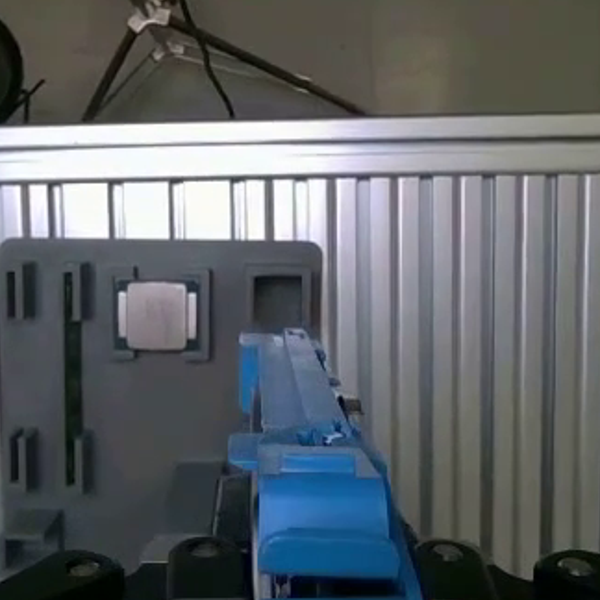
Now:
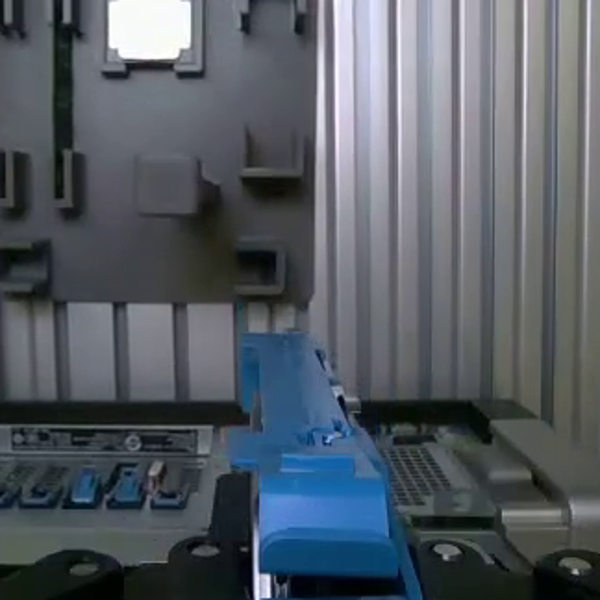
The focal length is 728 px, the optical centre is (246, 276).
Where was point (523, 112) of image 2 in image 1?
[522, 389]
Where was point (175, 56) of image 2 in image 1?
[182, 346]
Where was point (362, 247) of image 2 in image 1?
hidden
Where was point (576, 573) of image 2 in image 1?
on the gripper
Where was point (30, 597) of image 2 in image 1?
on the gripper
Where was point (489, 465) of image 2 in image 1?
out of view
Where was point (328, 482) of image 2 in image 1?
on the gripper
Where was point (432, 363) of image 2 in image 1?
out of view
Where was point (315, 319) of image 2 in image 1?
hidden
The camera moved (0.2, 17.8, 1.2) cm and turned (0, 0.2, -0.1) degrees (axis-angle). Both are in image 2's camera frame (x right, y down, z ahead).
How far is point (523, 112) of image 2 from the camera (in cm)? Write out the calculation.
Match in image 1: (522, 389)
Lens distortion: small
With the camera's turn undone = (522, 389) rotated by (0, -0.2, 0.1) degrees = (519, 389)
Shift in y = 389 − 112 = 277 px
Pixels from centre = 389 − 276 = 113 px
Depth = (focal length × move down − pixels from centre × move ahead) ÷ shift = (728 × 17.8 − 113 × 1.2) ÷ 277 = (12958.4 − 135.6) ÷ 277 = 12822.8 ÷ 277 = 46.3 cm
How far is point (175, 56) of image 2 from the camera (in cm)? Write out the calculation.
Match in image 1: (182, 346)
Lens distortion: small
With the camera's turn undone = (182, 346) rotated by (0, -0.2, 0.1) degrees = (179, 346)
Shift in y = 346 − 56 = 290 px
Pixels from centre = 346 − 276 = 70 px
Depth = (focal length × move down − pixels from centre × move ahead) ÷ shift = (728 × 17.8 − 70 × 1.2) ÷ 290 = (12958.4 − 84) ÷ 290 = 12874.4 ÷ 290 = 44.4 cm
